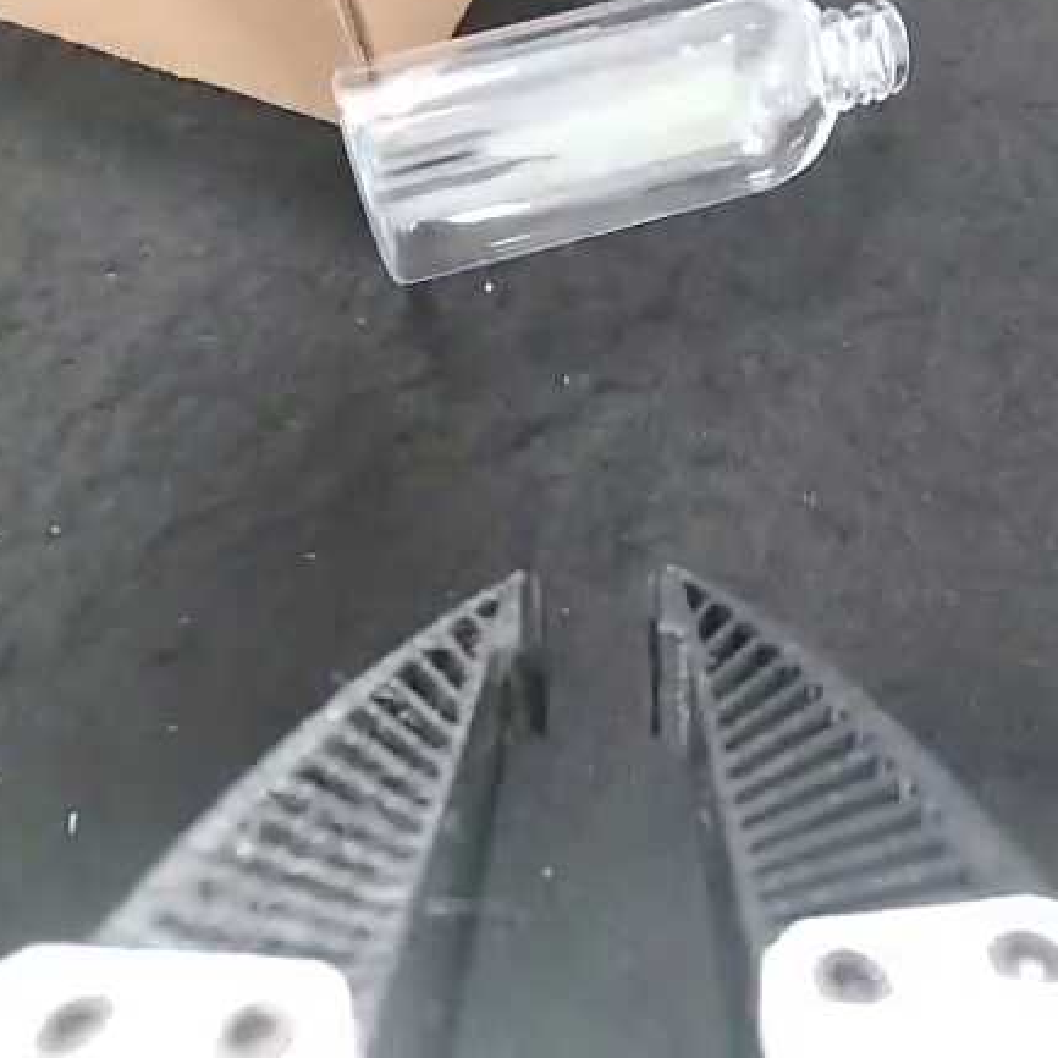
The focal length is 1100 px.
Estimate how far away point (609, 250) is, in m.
0.233
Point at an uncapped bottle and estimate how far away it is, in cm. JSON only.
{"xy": [599, 116], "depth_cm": 20.7}
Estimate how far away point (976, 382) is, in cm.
22.1
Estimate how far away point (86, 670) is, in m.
0.200
